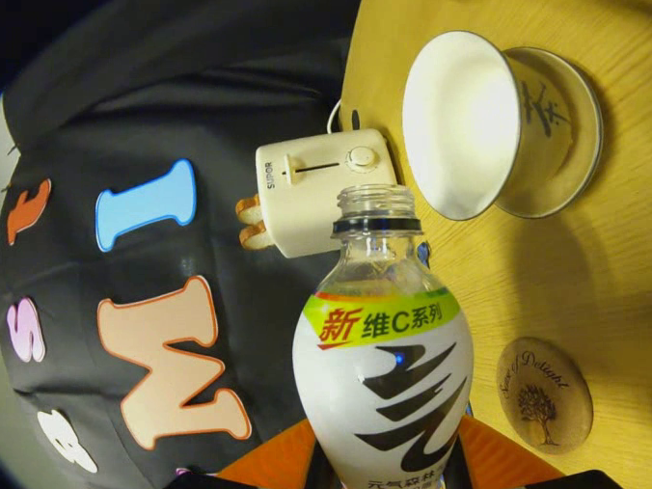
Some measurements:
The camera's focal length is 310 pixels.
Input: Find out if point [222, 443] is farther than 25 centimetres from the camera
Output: Yes
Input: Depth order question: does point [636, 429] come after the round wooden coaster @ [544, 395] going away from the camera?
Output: No
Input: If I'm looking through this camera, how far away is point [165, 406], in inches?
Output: Looks like 21.1 inches.
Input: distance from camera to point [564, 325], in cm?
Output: The depth is 13.7 centimetres.
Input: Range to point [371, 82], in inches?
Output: It's roughly 17.7 inches from the lens.
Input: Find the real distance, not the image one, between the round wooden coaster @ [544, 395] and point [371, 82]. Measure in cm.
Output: ~52.9 centimetres
